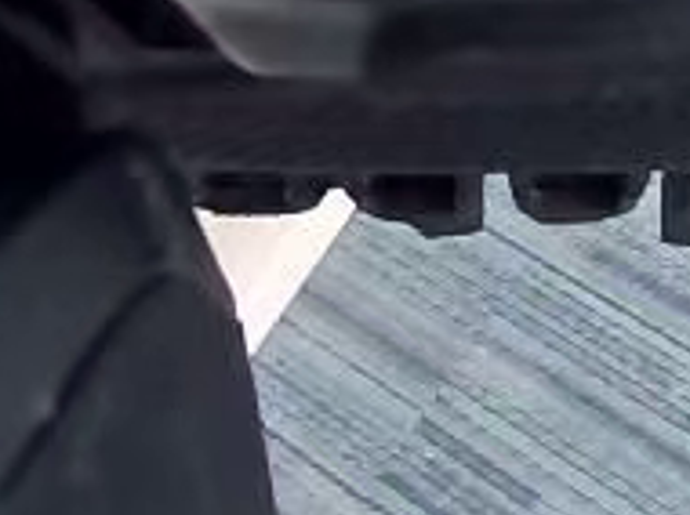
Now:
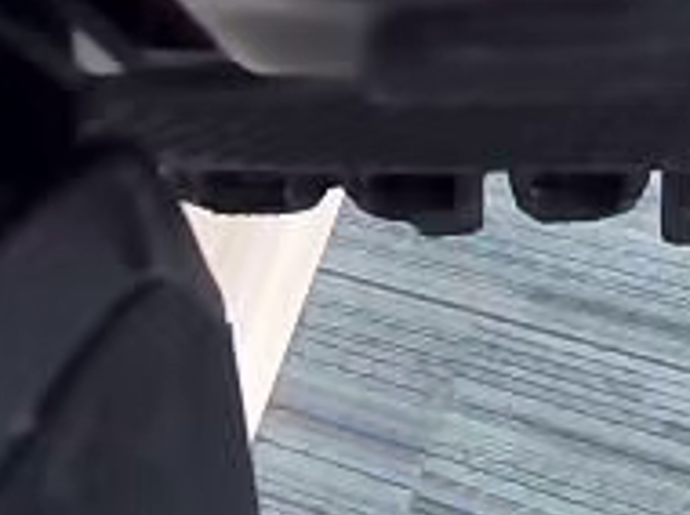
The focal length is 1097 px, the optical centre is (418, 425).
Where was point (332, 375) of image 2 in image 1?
[373, 277]
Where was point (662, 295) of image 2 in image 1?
out of view
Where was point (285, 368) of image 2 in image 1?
[328, 257]
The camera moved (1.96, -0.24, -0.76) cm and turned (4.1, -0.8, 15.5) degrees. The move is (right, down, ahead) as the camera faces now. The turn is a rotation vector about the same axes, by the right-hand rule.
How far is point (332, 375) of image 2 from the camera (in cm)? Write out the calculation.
Same point in image 1: (373, 277)
Lens distortion: small
Corrected for the turn = (373, 277) rotated by (-4.1, 0.8, -15.5) degrees = (361, 371)
Shift in x = 361 - 332 = 29 px
Pixels from centre = 361 - 418 = -57 px
Depth = (focal length · move right - pixels from centre · move ahead) / shift = (1097 · 1.96 - (-57) · (-0.76)) / 29 = (2150.12 - 43.32) / 29 = 2106.8 / 29 = 72.6 cm
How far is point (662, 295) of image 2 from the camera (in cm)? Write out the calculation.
Same point in image 1: out of view, so can't triangulate
Depth by eye ≈ 65.9 cm
